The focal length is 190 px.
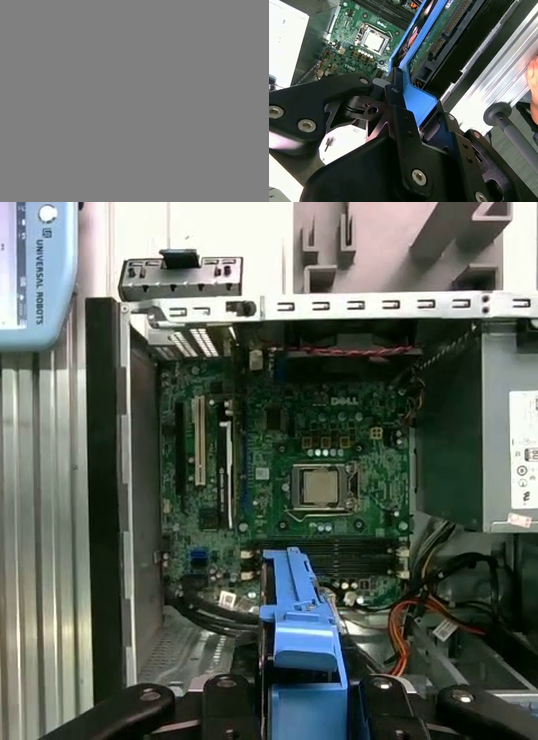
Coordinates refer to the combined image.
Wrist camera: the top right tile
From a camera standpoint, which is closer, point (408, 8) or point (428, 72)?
point (428, 72)

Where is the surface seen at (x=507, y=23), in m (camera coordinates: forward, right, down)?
(0.252, 0.141, -0.105)

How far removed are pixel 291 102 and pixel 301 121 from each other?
1.1 centimetres

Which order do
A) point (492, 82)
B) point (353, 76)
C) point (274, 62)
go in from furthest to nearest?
point (492, 82) → point (274, 62) → point (353, 76)

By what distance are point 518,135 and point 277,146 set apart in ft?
1.764

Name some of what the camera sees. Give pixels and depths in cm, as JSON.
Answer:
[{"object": "table", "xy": [493, 73], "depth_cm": 48.3}]

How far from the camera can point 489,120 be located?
0.551m

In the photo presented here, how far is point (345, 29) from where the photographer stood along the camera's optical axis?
1.276ft

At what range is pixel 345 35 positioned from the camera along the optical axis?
395 mm

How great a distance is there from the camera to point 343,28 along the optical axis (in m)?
0.388

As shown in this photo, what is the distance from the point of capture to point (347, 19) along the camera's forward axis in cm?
37.9

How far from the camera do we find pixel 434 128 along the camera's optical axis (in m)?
0.129

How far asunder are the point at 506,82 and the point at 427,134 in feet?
1.492

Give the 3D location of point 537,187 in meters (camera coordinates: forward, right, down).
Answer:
(2.248, 1.599, 1.030)

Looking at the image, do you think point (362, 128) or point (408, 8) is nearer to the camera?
point (362, 128)

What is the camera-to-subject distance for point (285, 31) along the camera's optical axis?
0.832 feet

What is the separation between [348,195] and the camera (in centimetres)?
5.6

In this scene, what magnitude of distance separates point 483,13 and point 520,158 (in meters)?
2.288
